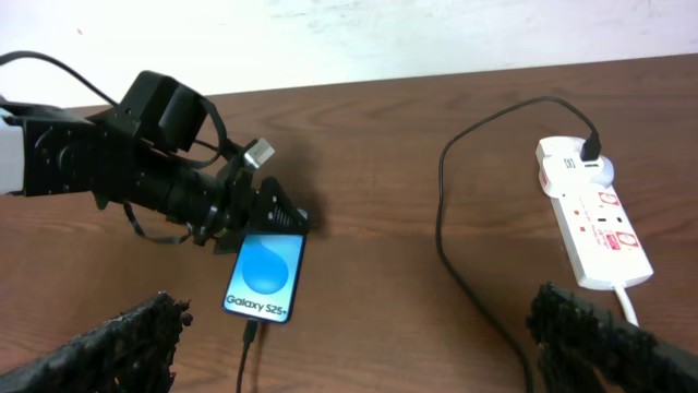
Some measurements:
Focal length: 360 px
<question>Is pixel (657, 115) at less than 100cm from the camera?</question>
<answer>Yes.</answer>
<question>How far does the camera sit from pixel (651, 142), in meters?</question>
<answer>Close to 0.460m.</answer>
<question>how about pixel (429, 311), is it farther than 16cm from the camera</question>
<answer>Yes.</answer>
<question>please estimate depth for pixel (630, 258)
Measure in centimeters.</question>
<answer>Estimated at 34.7cm.</answer>
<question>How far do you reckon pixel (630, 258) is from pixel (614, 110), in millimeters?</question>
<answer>Looks like 269mm.</answer>
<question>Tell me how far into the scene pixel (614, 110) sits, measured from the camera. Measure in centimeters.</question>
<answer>50.9cm or so.</answer>
